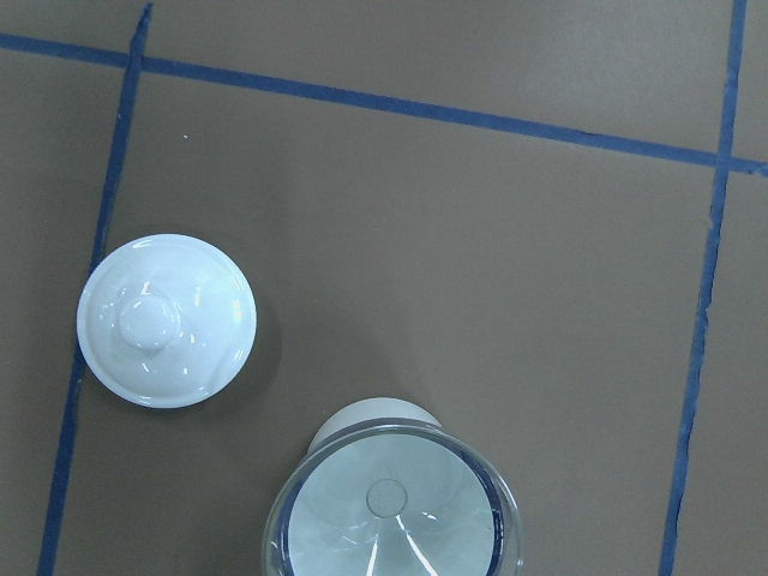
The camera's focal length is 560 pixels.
The width of the lid near 166,311 is 105 mm.
